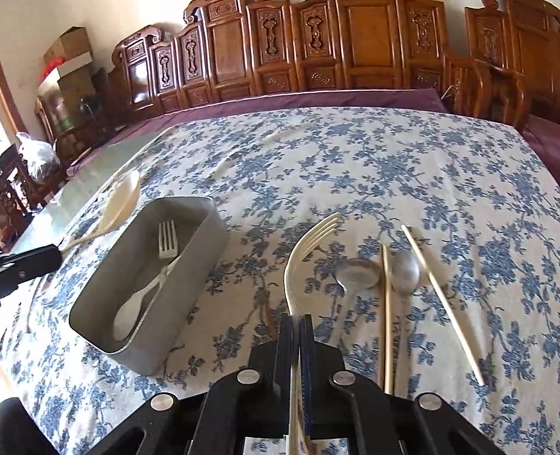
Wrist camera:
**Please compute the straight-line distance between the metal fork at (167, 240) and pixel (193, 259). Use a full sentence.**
The straight-line distance between the metal fork at (167, 240) and pixel (193, 259) is 3.6 inches.

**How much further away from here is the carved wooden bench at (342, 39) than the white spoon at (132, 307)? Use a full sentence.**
Taking the white spoon at (132, 307) as the reference, the carved wooden bench at (342, 39) is farther away by 29.3 inches.

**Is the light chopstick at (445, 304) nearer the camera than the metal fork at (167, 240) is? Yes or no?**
Yes.

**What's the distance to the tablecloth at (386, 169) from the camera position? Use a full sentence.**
The camera sees the tablecloth at (386, 169) at a depth of 15.3 inches.

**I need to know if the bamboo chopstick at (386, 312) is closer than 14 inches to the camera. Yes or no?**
Yes.

